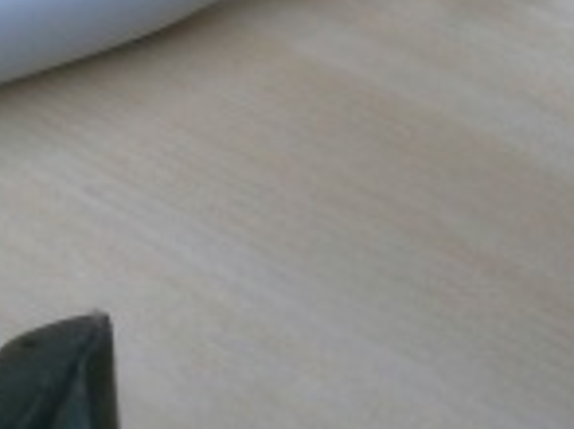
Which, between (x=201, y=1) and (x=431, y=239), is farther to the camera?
(x=201, y=1)

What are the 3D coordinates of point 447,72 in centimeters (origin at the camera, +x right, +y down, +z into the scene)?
(3.3, -2.9, 17.6)

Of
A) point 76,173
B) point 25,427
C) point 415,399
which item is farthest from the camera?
point 76,173

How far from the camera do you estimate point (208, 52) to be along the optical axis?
0.182m

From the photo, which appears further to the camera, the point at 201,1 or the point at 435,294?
the point at 201,1

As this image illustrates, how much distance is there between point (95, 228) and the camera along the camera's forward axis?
0.159 metres

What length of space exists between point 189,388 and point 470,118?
77 mm

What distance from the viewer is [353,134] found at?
0.169 metres

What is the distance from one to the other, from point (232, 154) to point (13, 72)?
0.046 meters

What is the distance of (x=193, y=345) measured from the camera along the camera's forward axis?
0.145m

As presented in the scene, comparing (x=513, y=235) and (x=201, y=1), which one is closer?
(x=513, y=235)

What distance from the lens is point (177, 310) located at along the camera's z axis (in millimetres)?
149

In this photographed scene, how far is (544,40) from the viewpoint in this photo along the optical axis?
7.08 inches

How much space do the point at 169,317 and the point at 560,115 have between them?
8.6 cm

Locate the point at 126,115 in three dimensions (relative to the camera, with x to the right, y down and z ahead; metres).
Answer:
(-0.031, -0.019, 0.173)

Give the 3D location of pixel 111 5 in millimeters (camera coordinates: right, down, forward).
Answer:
(-34, -40, 172)

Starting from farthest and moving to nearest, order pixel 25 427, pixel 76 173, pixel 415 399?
pixel 76 173 > pixel 415 399 > pixel 25 427

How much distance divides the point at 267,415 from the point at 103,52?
8.7cm

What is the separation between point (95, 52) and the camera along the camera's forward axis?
0.178m

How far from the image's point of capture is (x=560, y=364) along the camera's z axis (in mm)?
140

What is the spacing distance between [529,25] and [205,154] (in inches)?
2.93

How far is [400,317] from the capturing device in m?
0.146

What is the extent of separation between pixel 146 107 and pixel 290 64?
0.031 meters
